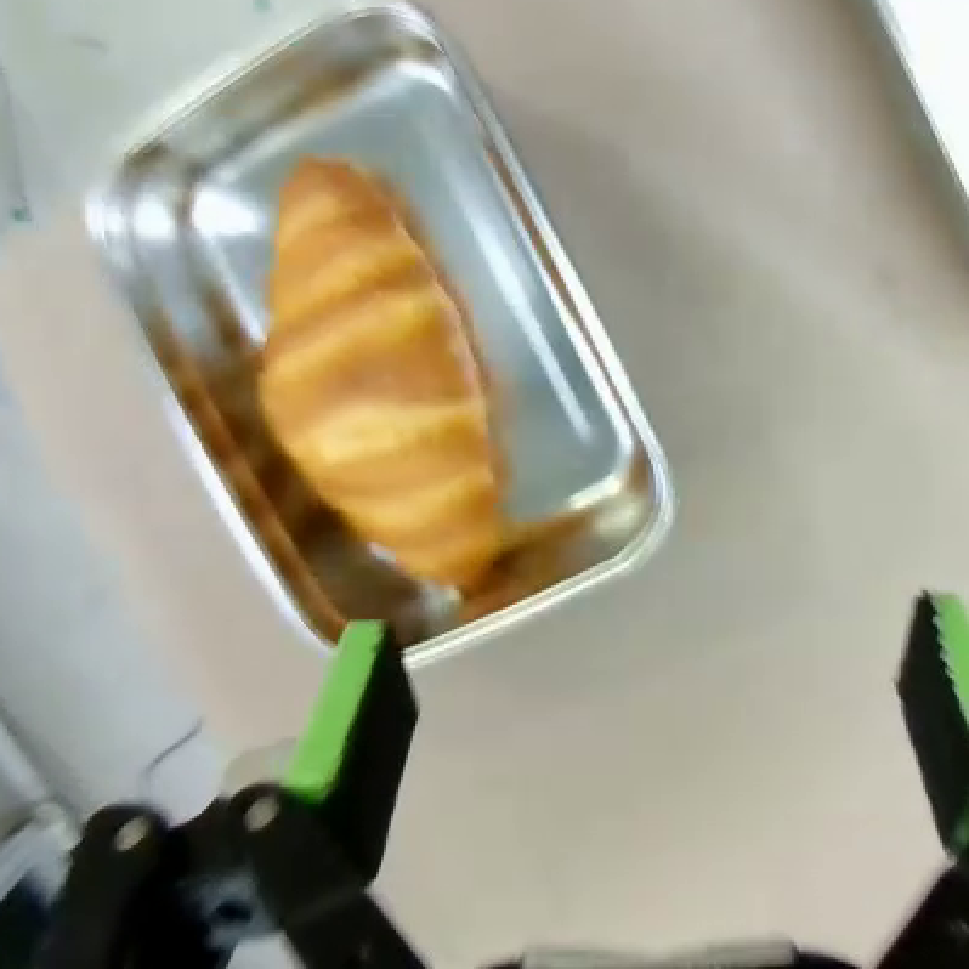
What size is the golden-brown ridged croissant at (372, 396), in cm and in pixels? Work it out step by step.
Real span ~ 13.0 cm
Endpoints: (331, 162), (403, 568)
Span in the image = sqrt((403 - 331)**2 + (568 - 162)**2) = 412 px
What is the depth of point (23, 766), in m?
1.378
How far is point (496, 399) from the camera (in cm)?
30.0
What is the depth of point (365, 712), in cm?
11.7
